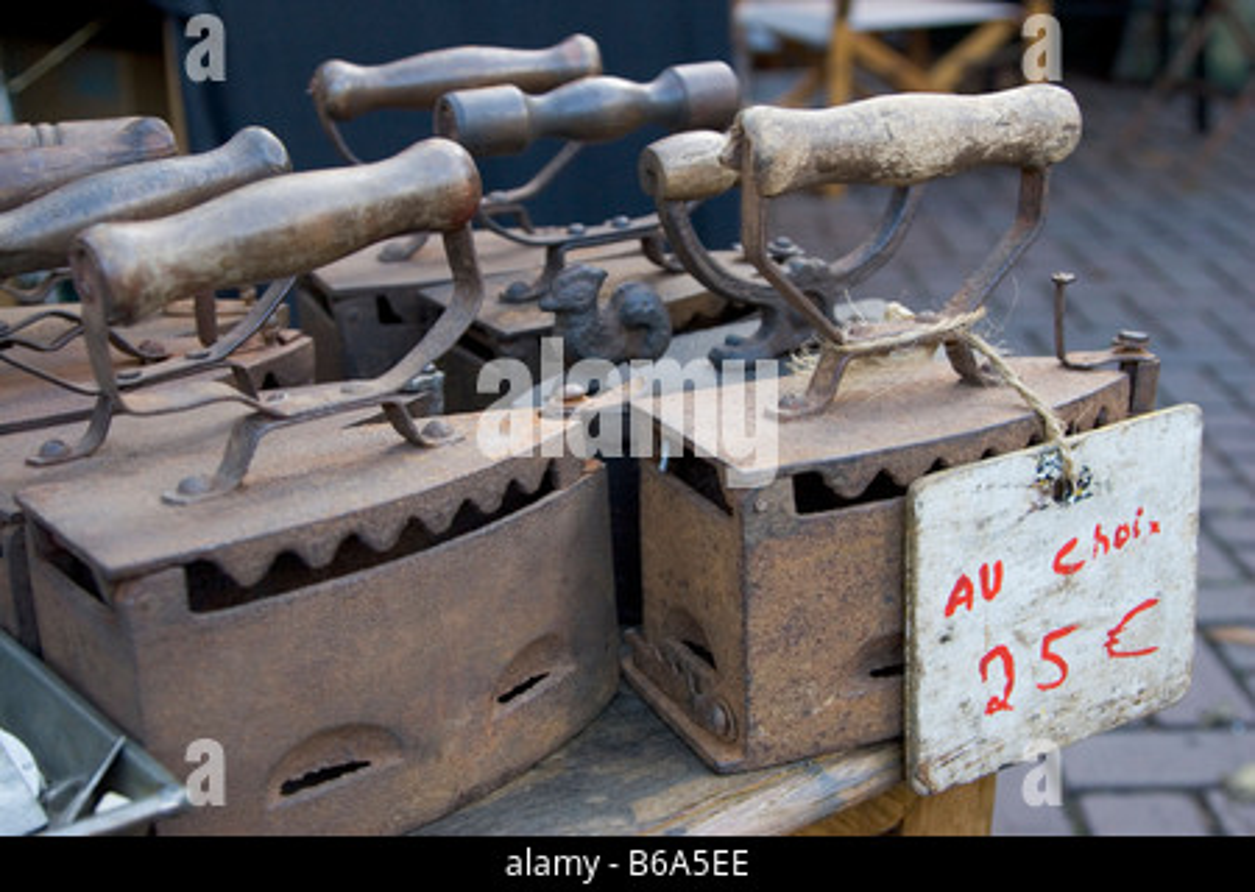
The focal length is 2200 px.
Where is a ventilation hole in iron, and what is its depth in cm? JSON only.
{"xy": [350, 553], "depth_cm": 67.7}
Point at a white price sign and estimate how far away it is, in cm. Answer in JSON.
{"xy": [1050, 597], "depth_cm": 70.4}
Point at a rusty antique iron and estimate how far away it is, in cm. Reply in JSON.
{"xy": [322, 539], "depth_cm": 62.2}
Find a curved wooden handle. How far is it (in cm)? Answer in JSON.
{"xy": [274, 229], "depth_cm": 61.9}
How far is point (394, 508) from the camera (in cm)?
63.5
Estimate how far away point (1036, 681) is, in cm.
71.0
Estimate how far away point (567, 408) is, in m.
0.704
